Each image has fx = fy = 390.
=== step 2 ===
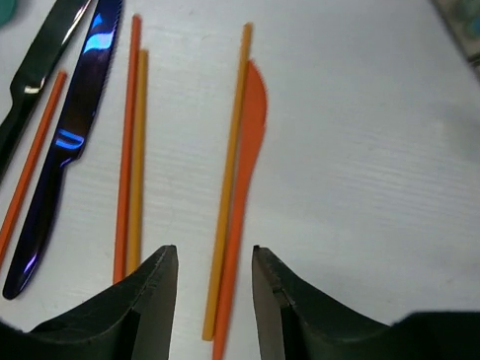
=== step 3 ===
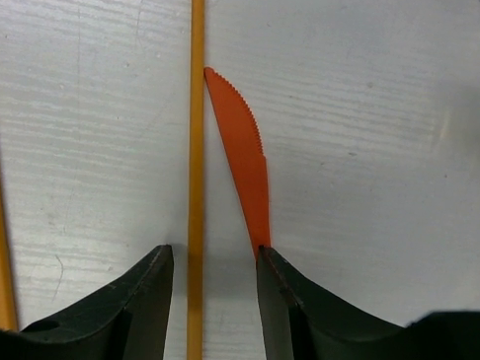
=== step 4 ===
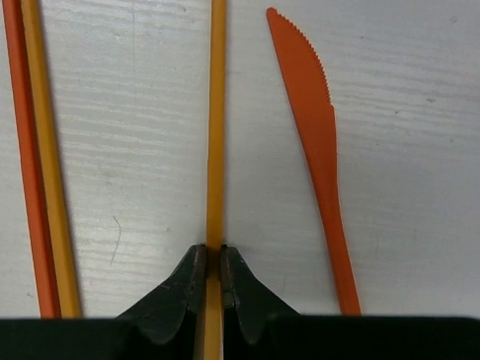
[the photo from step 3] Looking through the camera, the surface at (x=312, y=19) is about 0.140 meters away.
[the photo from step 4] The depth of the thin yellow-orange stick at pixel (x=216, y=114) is 0.136 meters.
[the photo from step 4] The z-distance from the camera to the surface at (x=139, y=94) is 0.134 meters.
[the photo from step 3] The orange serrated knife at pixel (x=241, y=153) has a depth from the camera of 0.146 meters.
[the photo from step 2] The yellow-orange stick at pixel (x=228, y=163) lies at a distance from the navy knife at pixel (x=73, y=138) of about 0.094 meters.
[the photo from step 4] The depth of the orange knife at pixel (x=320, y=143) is 0.140 meters.
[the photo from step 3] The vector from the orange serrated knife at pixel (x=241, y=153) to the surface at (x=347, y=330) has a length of 0.087 meters.
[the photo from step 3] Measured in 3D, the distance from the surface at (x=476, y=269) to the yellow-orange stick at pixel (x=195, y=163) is 0.130 meters.
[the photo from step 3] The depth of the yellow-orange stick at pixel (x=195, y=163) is 0.144 meters.
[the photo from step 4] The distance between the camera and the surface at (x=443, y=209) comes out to 0.150 meters.
